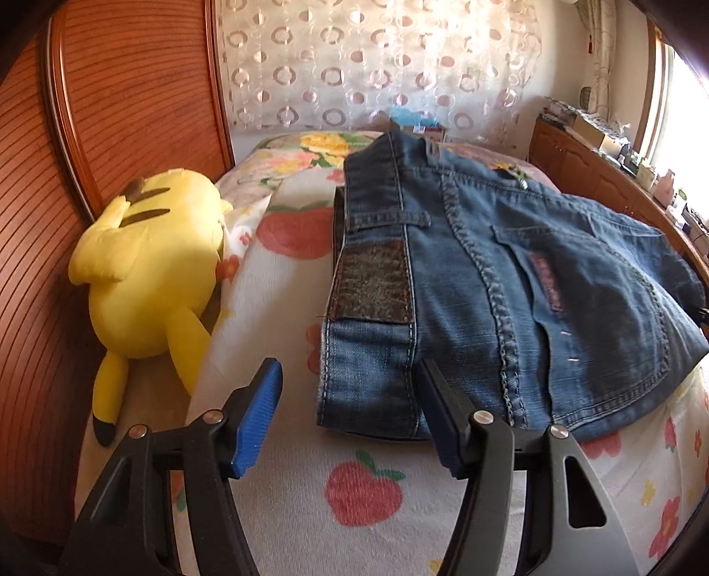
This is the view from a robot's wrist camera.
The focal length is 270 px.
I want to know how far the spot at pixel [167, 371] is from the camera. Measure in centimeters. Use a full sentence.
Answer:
Measured from the camera, the spot at pixel [167, 371] is 32 cm away.
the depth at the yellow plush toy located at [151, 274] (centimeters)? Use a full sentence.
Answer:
The image puts the yellow plush toy located at [151, 274] at a depth of 28 cm.
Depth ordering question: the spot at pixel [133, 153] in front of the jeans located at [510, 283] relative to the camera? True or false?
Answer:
False.
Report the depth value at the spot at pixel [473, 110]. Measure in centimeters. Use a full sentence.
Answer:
From the lens, the spot at pixel [473, 110] is about 143 cm away.
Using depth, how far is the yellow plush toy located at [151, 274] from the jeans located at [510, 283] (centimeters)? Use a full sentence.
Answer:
The real-world distance between the yellow plush toy located at [151, 274] and the jeans located at [510, 283] is approximately 37 cm.
